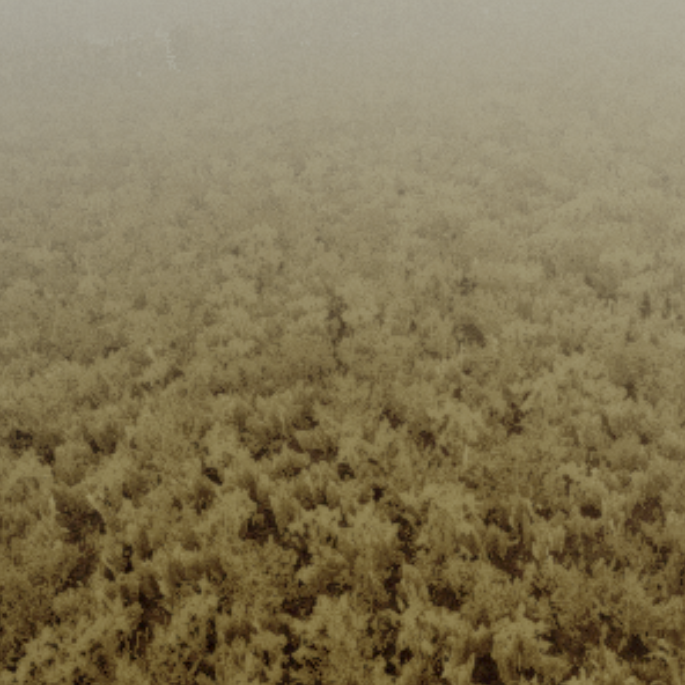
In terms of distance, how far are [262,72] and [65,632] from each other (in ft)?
64.4

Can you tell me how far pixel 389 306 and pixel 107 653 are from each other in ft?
16.5

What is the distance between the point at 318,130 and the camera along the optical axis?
55.2 ft

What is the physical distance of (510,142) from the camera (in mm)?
14074

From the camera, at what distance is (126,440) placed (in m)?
8.03

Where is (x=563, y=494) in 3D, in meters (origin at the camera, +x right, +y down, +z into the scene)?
(1.92, 1.26, 6.63)

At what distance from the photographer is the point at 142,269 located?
11.8 m

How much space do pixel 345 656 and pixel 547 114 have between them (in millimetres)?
12663

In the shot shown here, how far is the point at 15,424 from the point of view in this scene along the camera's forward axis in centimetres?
827

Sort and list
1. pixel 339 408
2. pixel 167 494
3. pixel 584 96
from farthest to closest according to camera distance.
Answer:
pixel 584 96
pixel 339 408
pixel 167 494

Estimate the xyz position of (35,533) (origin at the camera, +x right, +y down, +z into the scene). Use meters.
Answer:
(-2.69, 1.61, 7.01)

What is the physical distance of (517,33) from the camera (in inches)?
909

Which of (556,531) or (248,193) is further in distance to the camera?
(248,193)

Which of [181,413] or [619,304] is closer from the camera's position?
[181,413]

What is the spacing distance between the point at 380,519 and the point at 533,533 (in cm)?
126

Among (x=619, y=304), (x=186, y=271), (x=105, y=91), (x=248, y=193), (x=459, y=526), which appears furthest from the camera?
(x=105, y=91)

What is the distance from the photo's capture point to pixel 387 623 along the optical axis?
6074 millimetres

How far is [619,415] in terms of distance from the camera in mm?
7271

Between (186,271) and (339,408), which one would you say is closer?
(339,408)

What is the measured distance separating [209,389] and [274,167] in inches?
254

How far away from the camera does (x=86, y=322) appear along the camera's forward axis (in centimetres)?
1037

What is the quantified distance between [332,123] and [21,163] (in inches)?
292

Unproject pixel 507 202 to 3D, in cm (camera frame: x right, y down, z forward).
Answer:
(272, -233, 1179)
